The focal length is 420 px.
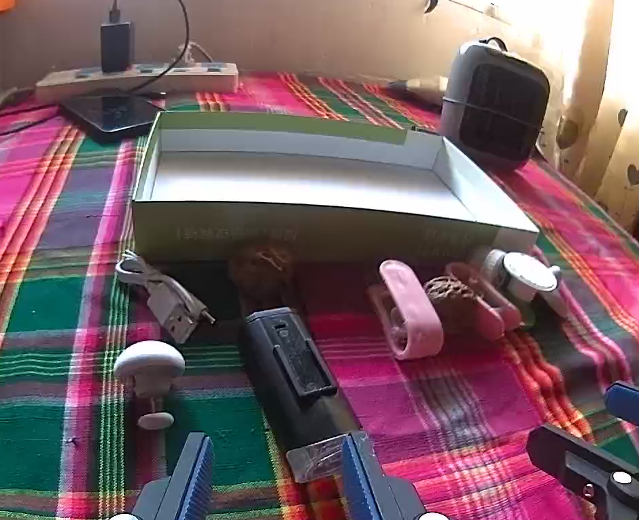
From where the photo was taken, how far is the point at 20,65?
1.588ft

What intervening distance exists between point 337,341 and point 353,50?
622 mm

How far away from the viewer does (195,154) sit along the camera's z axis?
311 mm

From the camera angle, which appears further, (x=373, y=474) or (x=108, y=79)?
(x=108, y=79)

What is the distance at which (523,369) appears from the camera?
19.6cm

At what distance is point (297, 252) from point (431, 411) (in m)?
0.104

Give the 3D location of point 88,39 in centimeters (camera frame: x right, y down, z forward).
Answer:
(-33.6, -36.1, 51.3)

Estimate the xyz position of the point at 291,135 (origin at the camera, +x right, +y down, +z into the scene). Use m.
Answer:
(-0.021, -0.101, 0.328)

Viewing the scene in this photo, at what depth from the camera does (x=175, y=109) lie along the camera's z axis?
40.6 centimetres

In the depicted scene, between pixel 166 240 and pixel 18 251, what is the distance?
95 millimetres

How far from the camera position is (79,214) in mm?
231

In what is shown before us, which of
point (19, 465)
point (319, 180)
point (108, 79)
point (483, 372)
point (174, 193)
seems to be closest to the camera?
point (19, 465)

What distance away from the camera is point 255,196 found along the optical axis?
273mm

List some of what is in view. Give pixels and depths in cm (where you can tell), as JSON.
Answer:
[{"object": "pink clip", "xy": [404, 311], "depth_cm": 17.8}, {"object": "charger", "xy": [117, 47], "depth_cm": 43.1}, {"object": "dark tablet", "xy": [111, 114], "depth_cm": 35.4}, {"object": "empty shallow green-and-white box", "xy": [312, 185], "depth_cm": 30.1}, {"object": "white USB cable", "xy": [166, 294]}, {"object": "grey heater", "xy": [495, 103], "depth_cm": 40.2}]

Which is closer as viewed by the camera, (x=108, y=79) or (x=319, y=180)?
(x=319, y=180)

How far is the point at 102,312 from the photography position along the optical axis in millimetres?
172

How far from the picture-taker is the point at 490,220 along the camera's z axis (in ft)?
0.984
